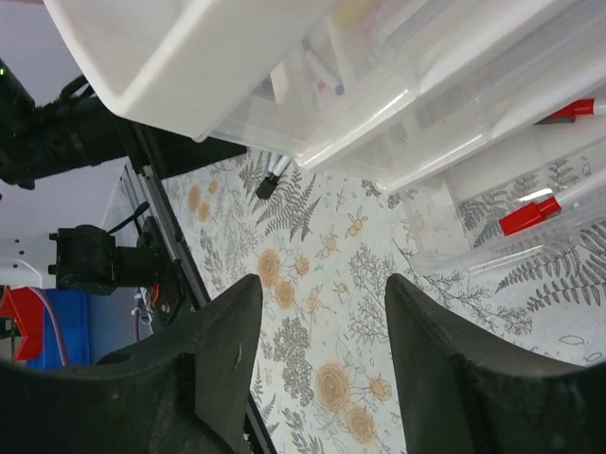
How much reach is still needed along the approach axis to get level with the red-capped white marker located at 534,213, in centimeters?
7.7 centimeters
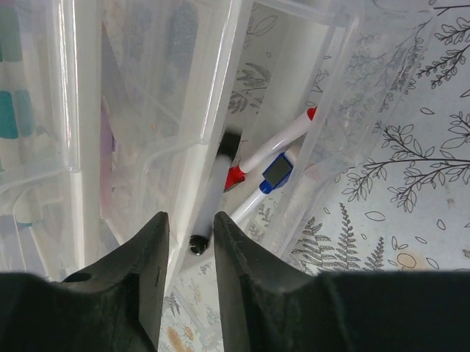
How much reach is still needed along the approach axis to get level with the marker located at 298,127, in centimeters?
5.8 centimeters
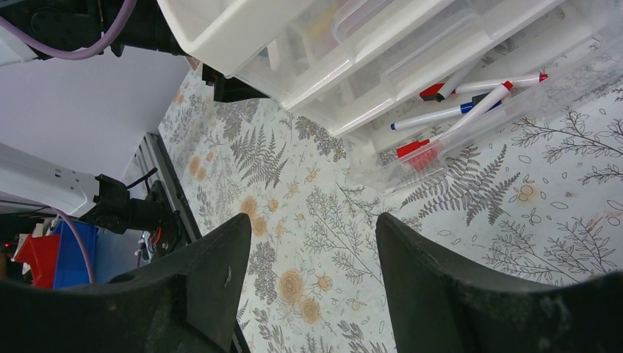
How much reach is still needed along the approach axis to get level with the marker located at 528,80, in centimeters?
15.1 centimeters
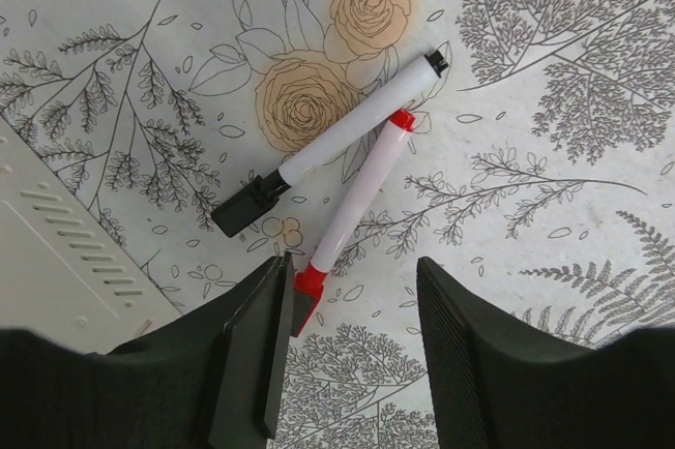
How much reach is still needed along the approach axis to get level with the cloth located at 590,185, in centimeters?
3.1 centimeters
